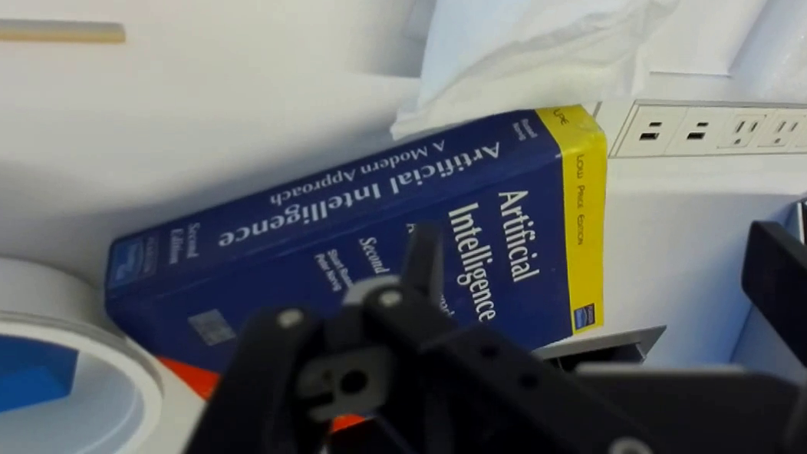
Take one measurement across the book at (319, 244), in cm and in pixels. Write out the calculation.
True size ≈ 25.0 cm
Edge pixels: (107, 260), (603, 224)
Apparent size = √((603 - 107)² + (260 - 224)²) = 497 px
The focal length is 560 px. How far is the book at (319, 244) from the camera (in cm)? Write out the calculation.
Depth = focal length × true size / apparent size = 560 × 25.0 / 497 = 28.2 cm
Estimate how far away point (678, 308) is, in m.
0.54
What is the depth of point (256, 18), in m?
0.23
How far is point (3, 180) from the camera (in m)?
0.23
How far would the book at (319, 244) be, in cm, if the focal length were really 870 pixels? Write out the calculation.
Depth = focal length × true size / apparent size = 870 × 25.0 / 497 = 43.8 cm
